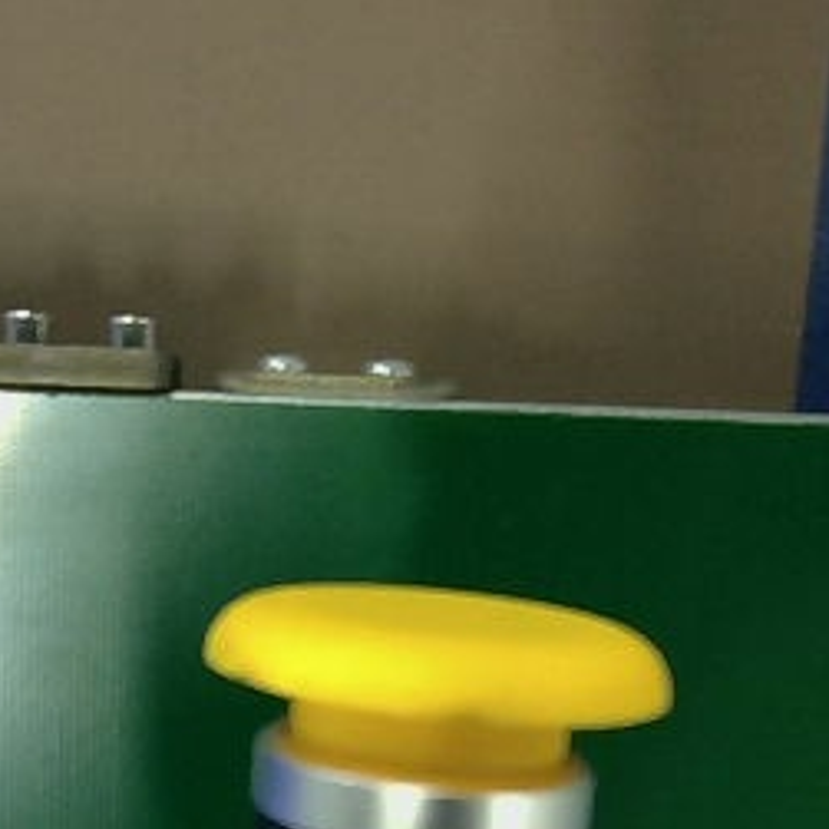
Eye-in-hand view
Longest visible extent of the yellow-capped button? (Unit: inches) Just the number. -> 1.6
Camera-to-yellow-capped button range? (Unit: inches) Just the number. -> 4.8
